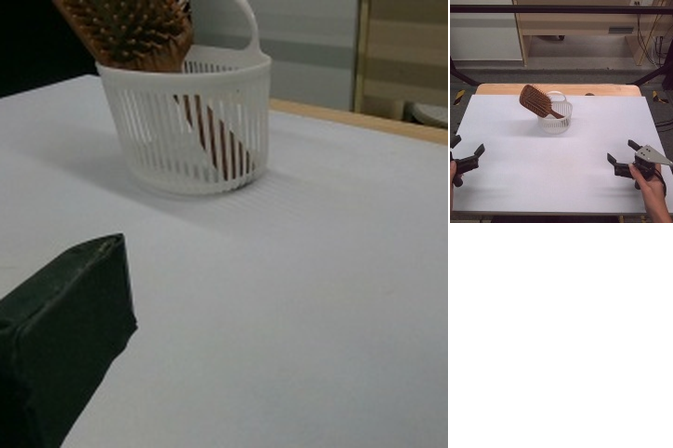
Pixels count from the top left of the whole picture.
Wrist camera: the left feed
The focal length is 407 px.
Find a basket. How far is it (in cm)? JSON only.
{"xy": [189, 121], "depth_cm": 28.8}
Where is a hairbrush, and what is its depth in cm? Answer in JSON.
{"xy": [129, 30], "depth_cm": 29.3}
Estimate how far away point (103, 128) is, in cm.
45.7
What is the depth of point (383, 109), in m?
1.738
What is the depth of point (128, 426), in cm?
16.7
